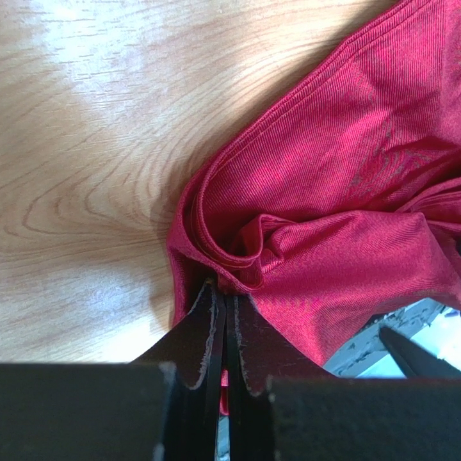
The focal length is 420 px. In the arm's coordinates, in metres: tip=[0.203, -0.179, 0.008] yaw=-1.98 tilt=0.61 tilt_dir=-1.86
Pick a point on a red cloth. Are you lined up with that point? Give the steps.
Red cloth: at (394, 161)
Where the gripper would land, going straight down: (216, 276)
Gap right in the image: about 0.079 m
Gap up in the image: about 0.024 m
Image right, in the arm's axes = (cos(yaw), sin(yaw)) = (cos(-1.98), sin(-1.98)) = (-0.398, -0.917)
Image up, in the arm's axes = (-sin(yaw), cos(yaw)) = (0.917, -0.398)
Move = gap right * image right + gap up * image up = 0.079 * (-0.398, -0.917) + 0.024 * (0.917, -0.398) = (-0.009, -0.082) m
Target = tip + move = (0.203, -0.179) + (-0.009, -0.082) = (0.194, -0.261) m
Distance to move = sqrt((-0.009)^2 + (-0.082)^2) = 0.082 m
Lined up (within 0.02 m)? 0.082 >= 0.02, so no
